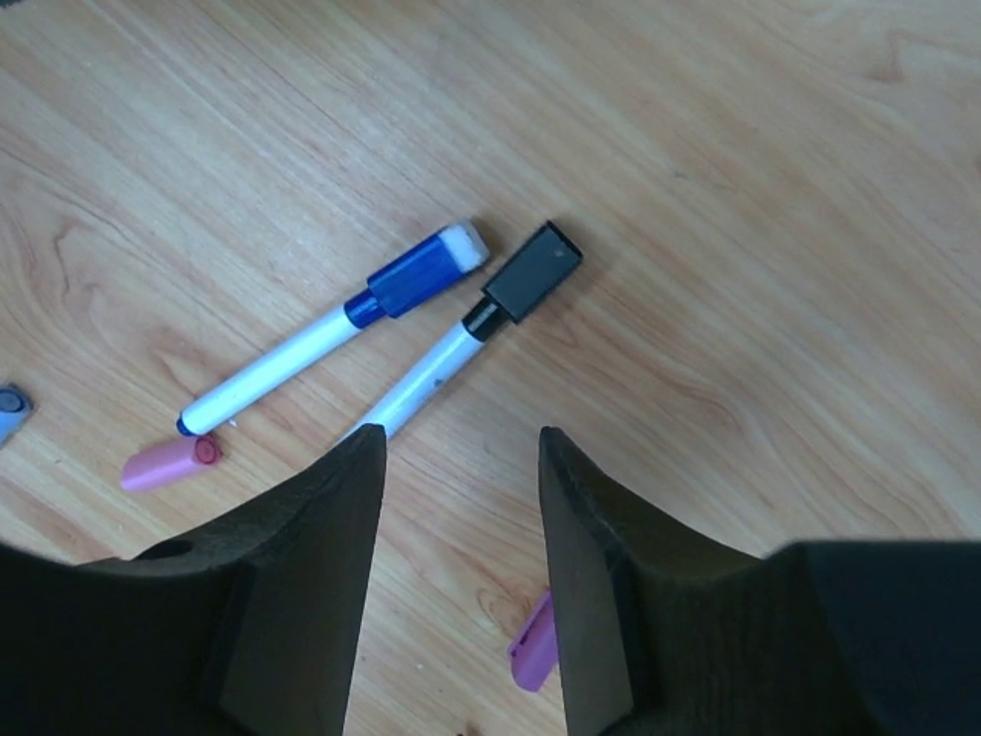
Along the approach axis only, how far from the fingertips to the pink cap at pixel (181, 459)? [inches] The pink cap at pixel (181, 459) is 0.6 in ahead.
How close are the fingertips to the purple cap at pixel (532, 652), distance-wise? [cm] The gap is 8.2 cm.
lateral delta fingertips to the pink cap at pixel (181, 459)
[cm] Should be 8.8 cm to the left.
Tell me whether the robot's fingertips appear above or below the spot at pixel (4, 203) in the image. In the image, the robot's fingertips are below the spot at pixel (4, 203).
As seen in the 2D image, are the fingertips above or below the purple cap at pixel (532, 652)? In the 2D image, the fingertips are above the purple cap at pixel (532, 652).
